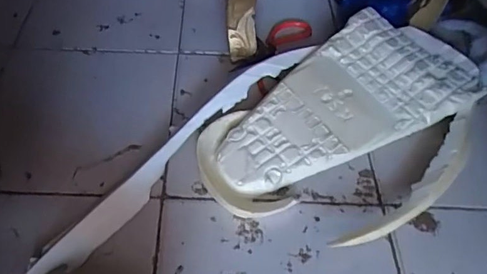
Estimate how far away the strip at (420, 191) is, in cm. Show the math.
Opposite edges: (472, 107), (335, 247)
Real size ~ 26.6 cm
Size in the image = sqrt((472 - 335)**2 + (247 - 107)**2) = 196 px
Focal length ~ 480 px
Distance = focal length * real size / size in the image = 480 * 26.6 / 196 = 65.1 cm
